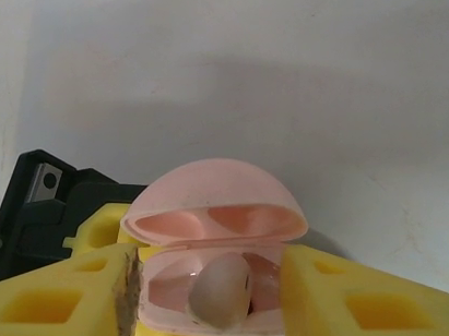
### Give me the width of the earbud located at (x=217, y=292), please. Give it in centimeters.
1.2 centimeters

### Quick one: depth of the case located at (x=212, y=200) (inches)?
3.9 inches

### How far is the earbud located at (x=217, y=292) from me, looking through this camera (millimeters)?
95 millimeters

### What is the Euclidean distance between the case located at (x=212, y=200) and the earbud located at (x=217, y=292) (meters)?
0.020 meters

